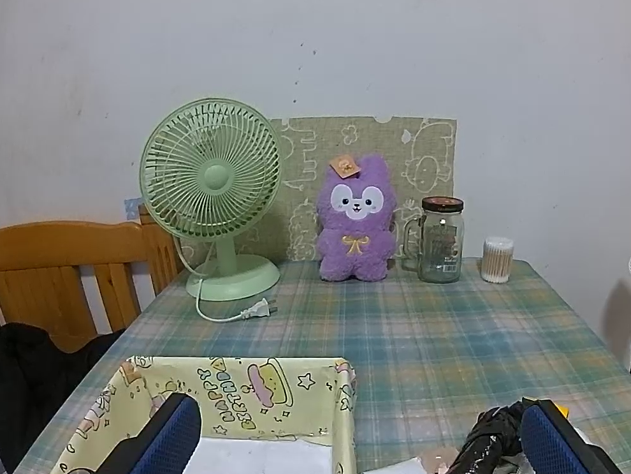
Q1. Which direction, as seen by the camera, would carry the green desk fan toward the purple plush rather than away from it: left or right?
A1. Right

Q2. Would you be wrong to say the green desk fan is in neither the centre nor the right of the picture?
A2. No

